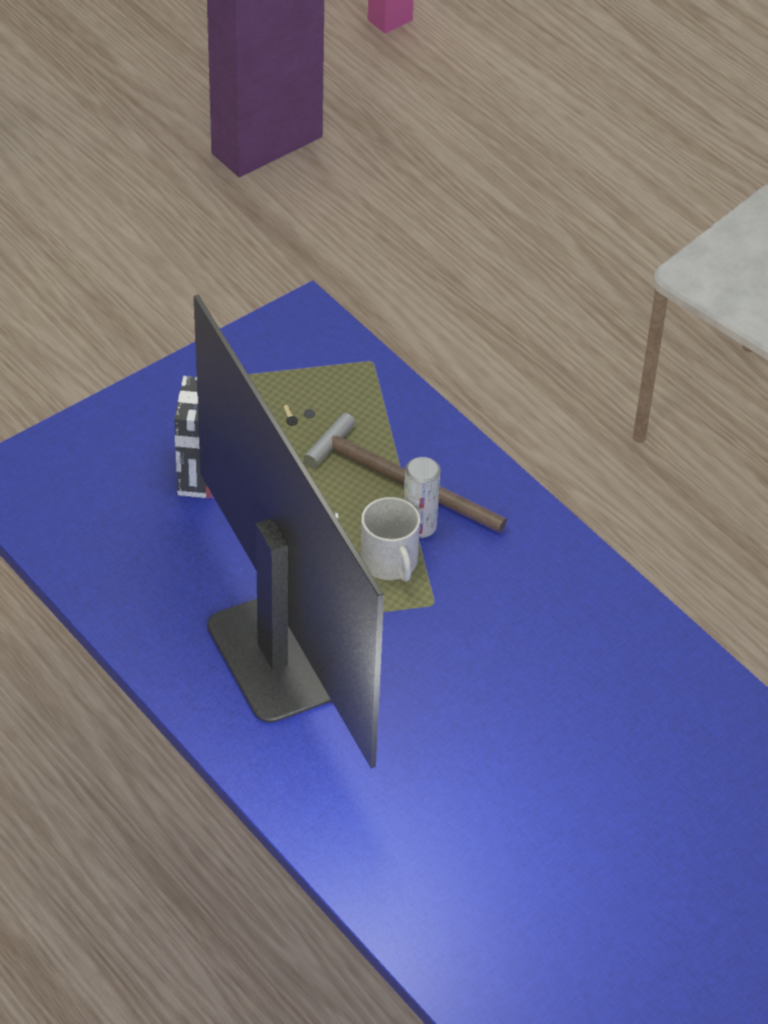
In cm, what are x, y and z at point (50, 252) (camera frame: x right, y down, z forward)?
(-74.6, -58.1, 552.4)

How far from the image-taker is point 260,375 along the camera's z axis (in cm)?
403.7

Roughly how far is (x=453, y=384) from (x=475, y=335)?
16.0 cm

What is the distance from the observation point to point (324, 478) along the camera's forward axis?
12.760 feet

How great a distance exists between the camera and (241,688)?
3598mm

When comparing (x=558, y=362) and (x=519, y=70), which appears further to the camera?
(x=519, y=70)

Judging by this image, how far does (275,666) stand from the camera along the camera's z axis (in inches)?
142.32

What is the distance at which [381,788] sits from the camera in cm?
349.9

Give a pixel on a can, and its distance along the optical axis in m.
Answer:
(423, 492), 3.729 m

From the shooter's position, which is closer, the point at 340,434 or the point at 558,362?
the point at 340,434

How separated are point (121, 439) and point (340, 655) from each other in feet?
2.436

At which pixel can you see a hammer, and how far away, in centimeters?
[392, 471], 387.2 centimeters

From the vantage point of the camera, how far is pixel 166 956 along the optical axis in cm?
432.8

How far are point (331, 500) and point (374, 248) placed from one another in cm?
180.1

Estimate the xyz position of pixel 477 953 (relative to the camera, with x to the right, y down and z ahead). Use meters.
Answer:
(0.126, 0.594, 3.323)

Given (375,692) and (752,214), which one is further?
(752,214)

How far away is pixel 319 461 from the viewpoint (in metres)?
3.892

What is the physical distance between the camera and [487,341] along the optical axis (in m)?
5.375

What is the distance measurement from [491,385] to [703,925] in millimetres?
2106
